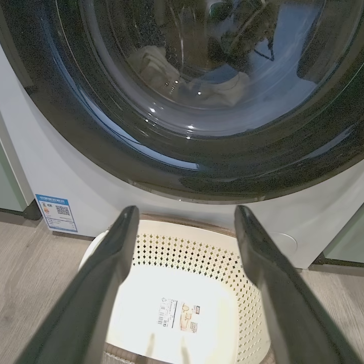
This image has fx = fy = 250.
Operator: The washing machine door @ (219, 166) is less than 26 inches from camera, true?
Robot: Yes.
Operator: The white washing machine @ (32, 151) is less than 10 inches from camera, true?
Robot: No.
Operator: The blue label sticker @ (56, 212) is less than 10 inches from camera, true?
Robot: No.
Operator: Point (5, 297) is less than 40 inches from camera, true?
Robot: Yes.
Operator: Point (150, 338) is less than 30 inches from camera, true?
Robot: Yes.
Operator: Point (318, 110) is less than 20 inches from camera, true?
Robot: Yes.
